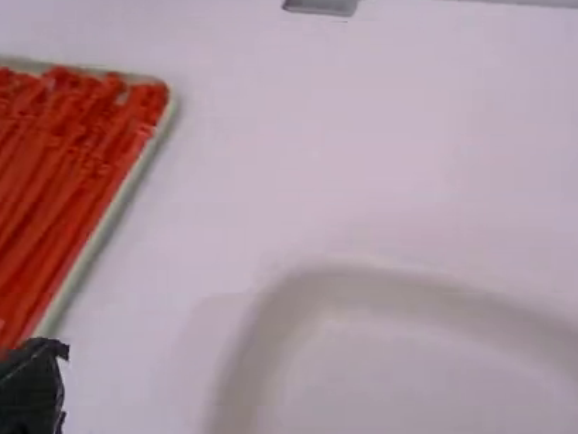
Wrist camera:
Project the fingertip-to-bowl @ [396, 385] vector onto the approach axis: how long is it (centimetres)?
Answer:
13.4
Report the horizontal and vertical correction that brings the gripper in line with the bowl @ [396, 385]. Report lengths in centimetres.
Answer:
3.4 right, 15.1 down
